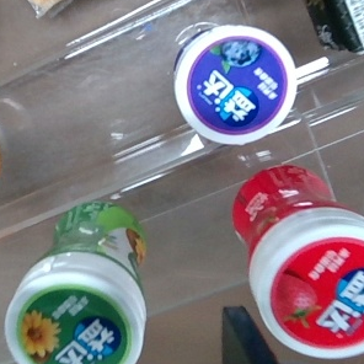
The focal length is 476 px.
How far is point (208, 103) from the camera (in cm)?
22.0
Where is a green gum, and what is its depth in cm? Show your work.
Position in the image: (78, 312)
Endpoints: (18, 287), (146, 305)
Apparent size = sqrt((146 - 18)**2 + (305 - 287)**2) = 129 px
Physical size ~ 5.1 cm
Depth = focal length * physical size / apparent size = 476 * 5.1 / 129 = 18.8 cm
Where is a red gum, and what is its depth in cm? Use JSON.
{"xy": [321, 266], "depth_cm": 16.8}
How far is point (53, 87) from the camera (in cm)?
39.7
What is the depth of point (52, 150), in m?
0.410
